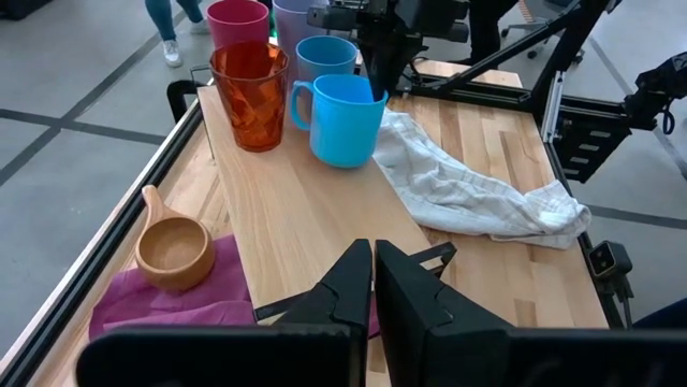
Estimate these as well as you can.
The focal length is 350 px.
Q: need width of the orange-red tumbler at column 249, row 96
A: 2.9 in.
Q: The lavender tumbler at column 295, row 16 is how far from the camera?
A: 17.6 in.
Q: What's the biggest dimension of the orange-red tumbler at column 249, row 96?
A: 5.2 in.
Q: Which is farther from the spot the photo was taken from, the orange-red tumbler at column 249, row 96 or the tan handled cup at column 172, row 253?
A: The tan handled cup.
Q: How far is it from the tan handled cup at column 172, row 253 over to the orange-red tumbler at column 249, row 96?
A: 10.0 in.
